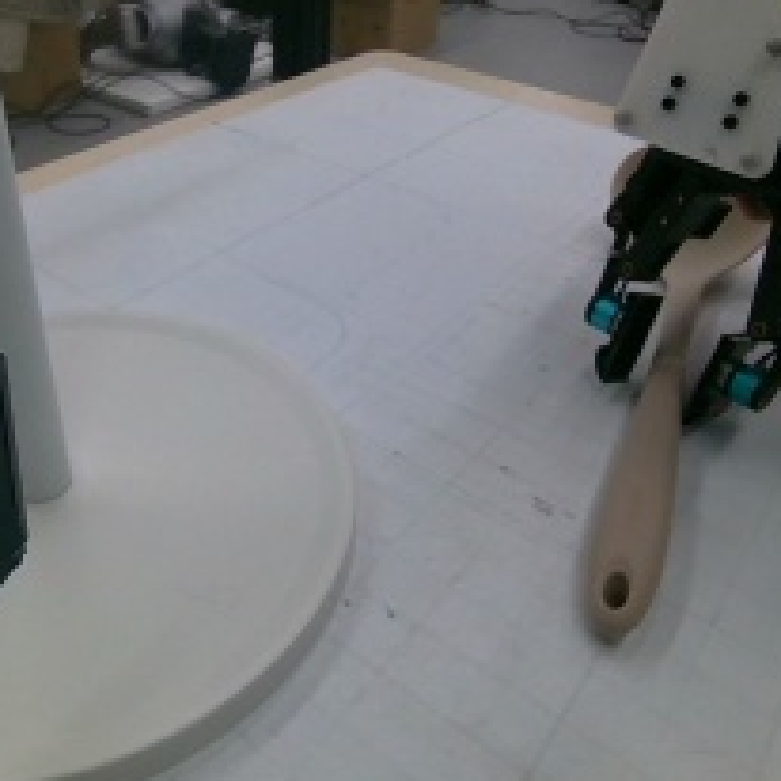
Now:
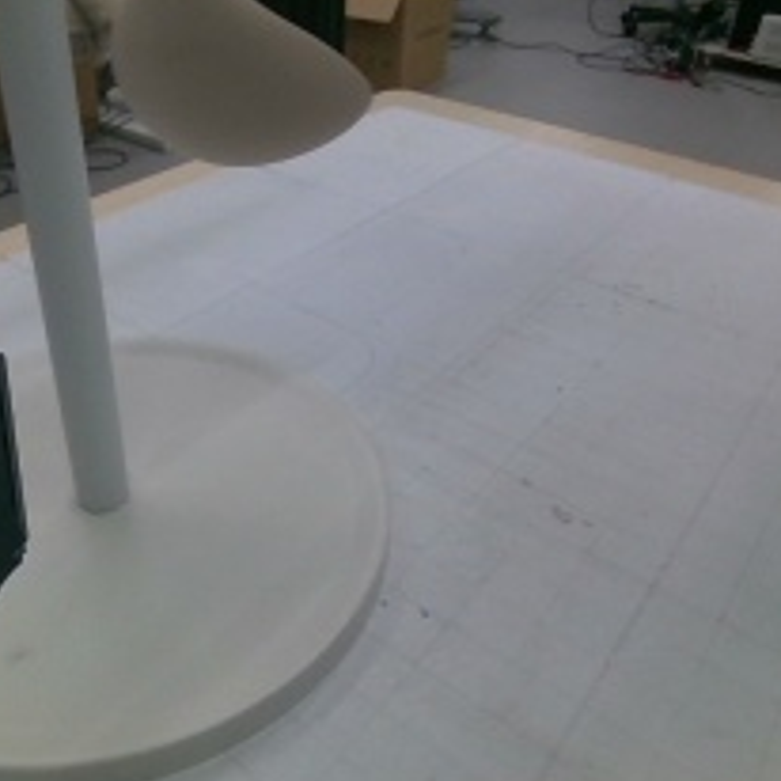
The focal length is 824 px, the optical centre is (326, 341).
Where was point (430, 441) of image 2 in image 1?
[403, 424]
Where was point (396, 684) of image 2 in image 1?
[357, 694]
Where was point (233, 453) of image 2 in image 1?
[188, 436]
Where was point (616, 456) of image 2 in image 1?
[602, 442]
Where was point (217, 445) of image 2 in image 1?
[172, 428]
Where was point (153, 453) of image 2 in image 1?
[101, 436]
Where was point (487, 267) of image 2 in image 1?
[470, 237]
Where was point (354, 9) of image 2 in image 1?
out of view
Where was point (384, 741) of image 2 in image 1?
[342, 759]
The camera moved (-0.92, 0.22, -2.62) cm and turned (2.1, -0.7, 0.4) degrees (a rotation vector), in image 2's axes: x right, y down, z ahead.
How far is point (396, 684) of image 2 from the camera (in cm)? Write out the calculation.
In image 1: (357, 694)
Lens distortion: small
Without the rotation = (357, 694) rotated by (-2.1, 0.7, -0.4) degrees = (370, 730)
Shift in y = 730 − 684 = 46 px
Pixels from centre = 730 − 341 = 389 px
Depth = (focal length × move down − pixels from centre × move ahead) / shift = (824 × 0.22 − 389 × (-2.62)) / 46 = (181.28 − (-1019.18)) / 46 = 1200.46 / 46 = 26.1 cm
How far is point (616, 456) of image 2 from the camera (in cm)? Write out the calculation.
In image 1: (602, 442)
Lens distortion: small
Without the rotation = (602, 442) rotated by (-2.1, 0.7, -0.4) degrees = (616, 471)
Shift in y = 471 − 456 = 15 px
Pixels from centre = 471 − 341 = 130 px
Depth = (focal length × move down − pixels from centre × move ahead) / shift = (824 × 0.22 − 130 × (-2.62)) / 15 = (181.28 − (-340.6)) / 15 = 521.88 / 15 = 34.8 cm
